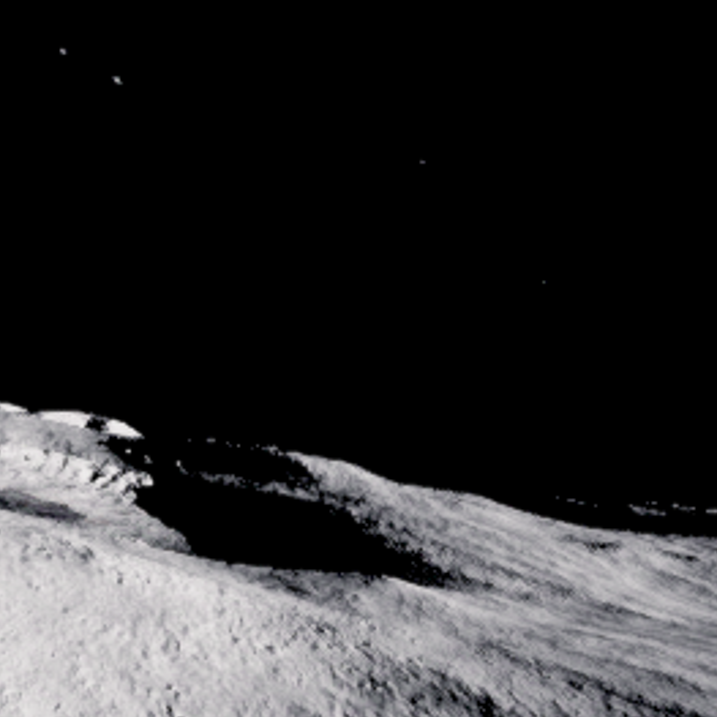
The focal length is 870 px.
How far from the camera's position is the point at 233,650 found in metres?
67.6

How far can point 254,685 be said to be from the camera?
62306mm

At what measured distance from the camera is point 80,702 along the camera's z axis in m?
50.8

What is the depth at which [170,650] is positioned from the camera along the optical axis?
6272cm

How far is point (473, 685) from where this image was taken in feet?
247

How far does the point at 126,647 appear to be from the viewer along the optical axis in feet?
197

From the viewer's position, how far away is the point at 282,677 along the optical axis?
65533 millimetres
